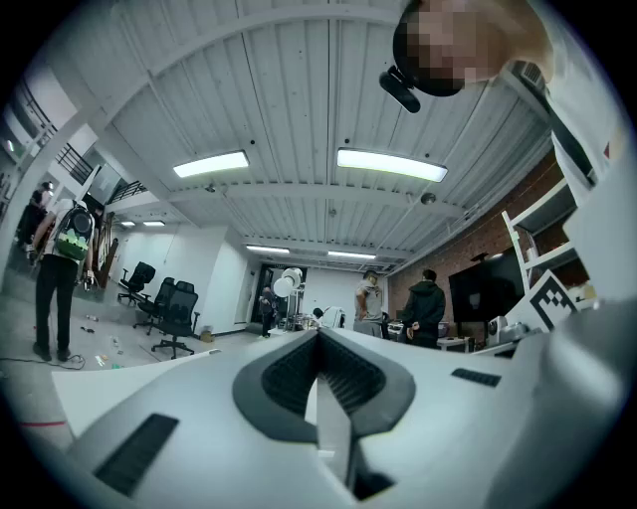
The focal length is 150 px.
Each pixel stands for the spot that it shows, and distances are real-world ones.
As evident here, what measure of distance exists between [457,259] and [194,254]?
585.9 cm

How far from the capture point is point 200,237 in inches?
131.28

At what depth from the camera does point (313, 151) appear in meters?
1.687

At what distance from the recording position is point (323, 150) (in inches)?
65.49

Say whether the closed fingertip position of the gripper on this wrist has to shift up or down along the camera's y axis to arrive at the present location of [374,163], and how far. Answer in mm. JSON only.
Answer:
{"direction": "up", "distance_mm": 1002}

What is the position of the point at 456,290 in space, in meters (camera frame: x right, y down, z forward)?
(2.501, 0.660, 2.148)

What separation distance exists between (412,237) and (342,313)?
2486mm

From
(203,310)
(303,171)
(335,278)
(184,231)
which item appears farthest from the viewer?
(335,278)

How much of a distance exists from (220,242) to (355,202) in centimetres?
322.8

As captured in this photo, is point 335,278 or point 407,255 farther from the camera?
point 335,278

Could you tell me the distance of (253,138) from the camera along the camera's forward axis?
151.6 centimetres

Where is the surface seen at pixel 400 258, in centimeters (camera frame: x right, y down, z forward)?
(261.2, 13.7, 449.0)

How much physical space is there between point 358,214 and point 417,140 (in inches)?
64.12

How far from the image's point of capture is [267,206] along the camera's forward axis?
2831mm

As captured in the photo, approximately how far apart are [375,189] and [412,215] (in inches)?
40.25

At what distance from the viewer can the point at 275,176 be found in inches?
83.28

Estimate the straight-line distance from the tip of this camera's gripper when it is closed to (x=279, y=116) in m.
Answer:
1.993

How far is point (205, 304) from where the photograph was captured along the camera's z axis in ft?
9.104

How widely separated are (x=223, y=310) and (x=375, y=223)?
4273 mm

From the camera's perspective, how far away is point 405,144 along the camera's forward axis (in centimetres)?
139.1

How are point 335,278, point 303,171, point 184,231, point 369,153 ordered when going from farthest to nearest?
point 335,278 > point 184,231 > point 303,171 > point 369,153

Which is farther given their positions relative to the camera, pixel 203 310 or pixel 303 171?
pixel 203 310

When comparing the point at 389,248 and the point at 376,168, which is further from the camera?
the point at 389,248

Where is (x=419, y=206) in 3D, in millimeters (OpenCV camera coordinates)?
(1641, -796, 2138)

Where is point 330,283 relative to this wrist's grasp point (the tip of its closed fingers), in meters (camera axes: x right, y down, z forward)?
(0.388, 0.933, 4.900)

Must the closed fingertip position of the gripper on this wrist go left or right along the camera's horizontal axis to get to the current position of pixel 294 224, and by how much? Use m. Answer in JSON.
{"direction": "left", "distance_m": 0.585}

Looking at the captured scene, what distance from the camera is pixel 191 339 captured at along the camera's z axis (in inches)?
90.69
